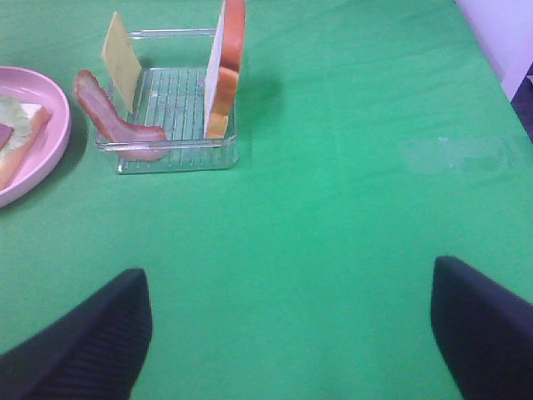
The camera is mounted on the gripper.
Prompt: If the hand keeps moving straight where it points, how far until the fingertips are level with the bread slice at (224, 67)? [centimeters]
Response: About 31.1 centimeters, forward only.

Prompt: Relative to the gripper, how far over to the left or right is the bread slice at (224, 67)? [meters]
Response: Close to 0.048 meters to the left.

